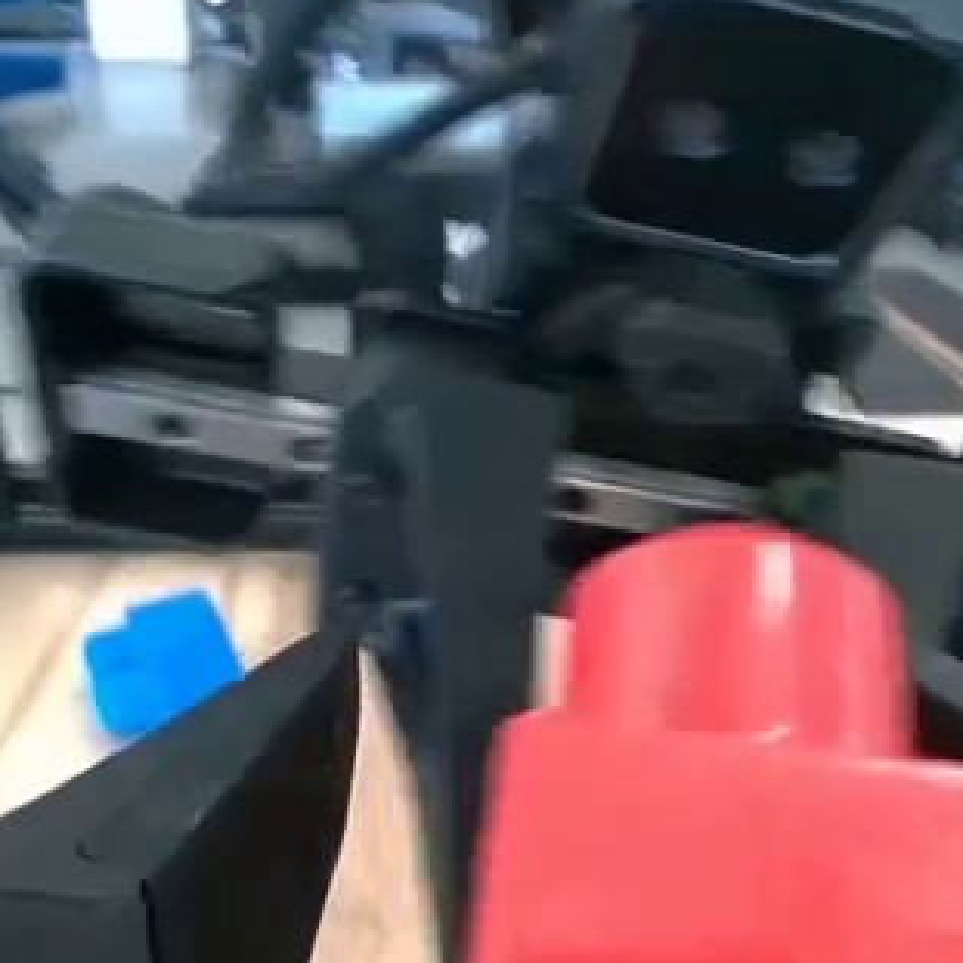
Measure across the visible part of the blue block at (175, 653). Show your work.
Real span ≈ 5.9 cm
Edge pixels: (94, 694), (224, 629)
Apparent span = √((224 - 94)² + (694 - 629)²) = 145 px
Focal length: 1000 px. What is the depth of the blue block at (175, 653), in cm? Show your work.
Depth = focal length × real span / apparent span = 1000 × 5.9 / 145 = 40.7 cm
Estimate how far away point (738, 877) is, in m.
0.062
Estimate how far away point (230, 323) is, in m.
0.140
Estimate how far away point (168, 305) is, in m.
0.137
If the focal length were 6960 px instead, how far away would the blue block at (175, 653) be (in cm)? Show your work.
Depth = focal length × real span / apparent span = 6960 × 5.9 / 145 = 283.2 cm
